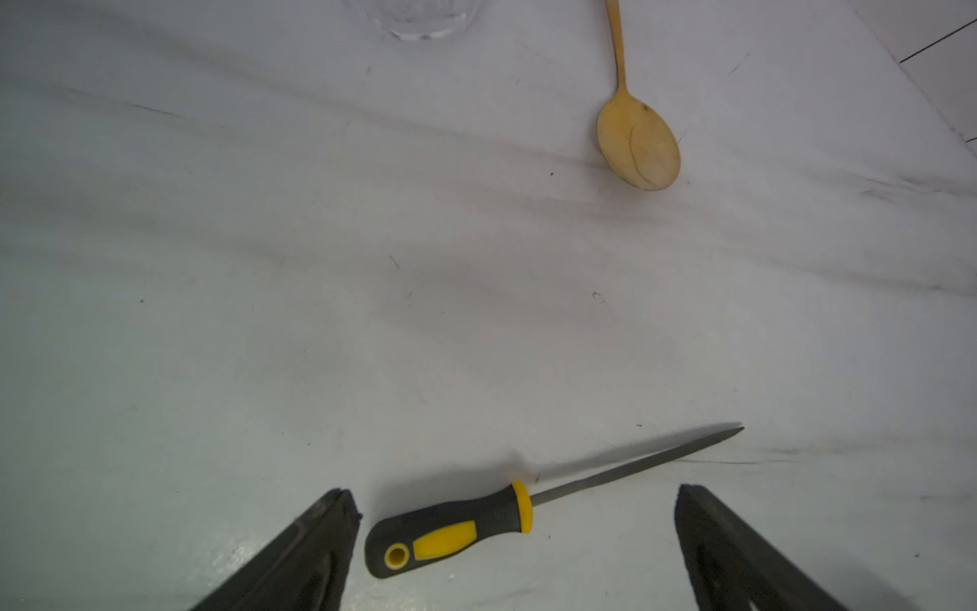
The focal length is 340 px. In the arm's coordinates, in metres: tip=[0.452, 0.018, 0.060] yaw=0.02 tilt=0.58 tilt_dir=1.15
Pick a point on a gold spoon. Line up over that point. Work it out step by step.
Gold spoon: at (639, 147)
Where the gripper would land: (473, 446)
Error right in the image ~ 0.071 m
Error up in the image ~ 0.118 m
Image right, in the arm's axes = (cos(yaw), sin(yaw)) = (cos(0.02), sin(0.02)) = (1.000, 0.020)
Image up, in the arm's axes = (-sin(yaw), cos(yaw)) = (-0.020, 1.000)
Move = error right * image right + error up * image up = 0.071 * (1.000, 0.020) + 0.118 * (-0.020, 1.000) = (0.069, 0.119) m
Target = tip + move = (0.452, 0.018) + (0.069, 0.119) = (0.521, 0.137) m
Length of the move = sqrt(0.069**2 + 0.119**2) = 0.138 m
Lined up to begin with (within 0.02 m)? 0.138 >= 0.02, so no
